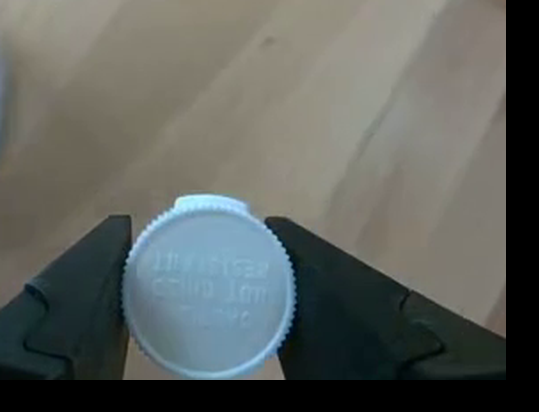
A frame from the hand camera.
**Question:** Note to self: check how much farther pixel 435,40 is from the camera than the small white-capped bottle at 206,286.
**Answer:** 0.233 m

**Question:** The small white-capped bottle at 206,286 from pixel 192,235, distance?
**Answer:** 0.008 m

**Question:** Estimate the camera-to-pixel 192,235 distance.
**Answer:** 0.087 m

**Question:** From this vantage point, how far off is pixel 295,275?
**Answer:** 0.091 m

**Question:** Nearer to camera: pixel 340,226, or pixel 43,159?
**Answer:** Pixel 43,159

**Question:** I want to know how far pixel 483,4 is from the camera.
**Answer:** 0.325 m

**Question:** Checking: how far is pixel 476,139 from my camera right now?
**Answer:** 0.317 m

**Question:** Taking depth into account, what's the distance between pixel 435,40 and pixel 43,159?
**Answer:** 0.238 m

